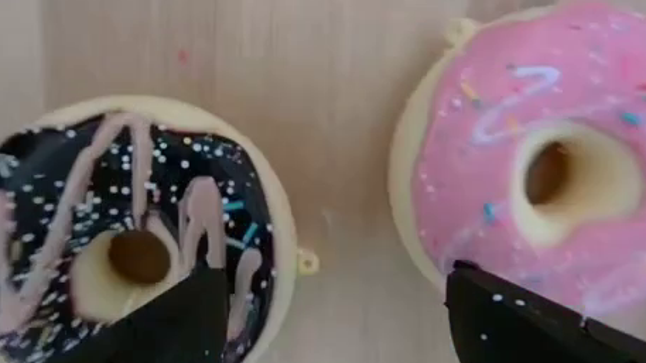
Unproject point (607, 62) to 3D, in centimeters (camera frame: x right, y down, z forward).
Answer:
(6.2, -2.6, 10.5)

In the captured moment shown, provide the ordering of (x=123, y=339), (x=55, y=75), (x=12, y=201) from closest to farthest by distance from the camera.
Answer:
(x=123, y=339)
(x=12, y=201)
(x=55, y=75)

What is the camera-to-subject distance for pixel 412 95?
127mm

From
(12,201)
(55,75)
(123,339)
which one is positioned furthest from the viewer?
(55,75)

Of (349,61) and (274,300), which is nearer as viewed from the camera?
(274,300)

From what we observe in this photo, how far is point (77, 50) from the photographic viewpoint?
0.12 metres

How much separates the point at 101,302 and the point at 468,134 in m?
0.09

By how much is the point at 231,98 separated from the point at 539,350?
9.3 centimetres

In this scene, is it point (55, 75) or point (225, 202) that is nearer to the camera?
point (225, 202)

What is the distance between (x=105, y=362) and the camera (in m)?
0.06

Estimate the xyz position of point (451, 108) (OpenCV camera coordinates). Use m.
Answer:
(0.029, -0.016, 0.105)

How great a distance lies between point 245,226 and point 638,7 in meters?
0.12

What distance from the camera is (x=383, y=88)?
12.8cm

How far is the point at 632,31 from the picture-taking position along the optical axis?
10.5 centimetres

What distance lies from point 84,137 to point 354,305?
86 mm

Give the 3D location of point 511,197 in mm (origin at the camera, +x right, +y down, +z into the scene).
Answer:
(42, 4, 104)

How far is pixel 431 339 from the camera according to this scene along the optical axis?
0.456ft

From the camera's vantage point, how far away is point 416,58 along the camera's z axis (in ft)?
0.42

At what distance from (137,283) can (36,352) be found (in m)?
0.03

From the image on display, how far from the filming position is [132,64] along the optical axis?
0.392ft

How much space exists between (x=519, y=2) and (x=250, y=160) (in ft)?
0.29

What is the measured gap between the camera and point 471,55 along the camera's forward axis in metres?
0.11

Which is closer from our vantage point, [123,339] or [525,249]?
[123,339]
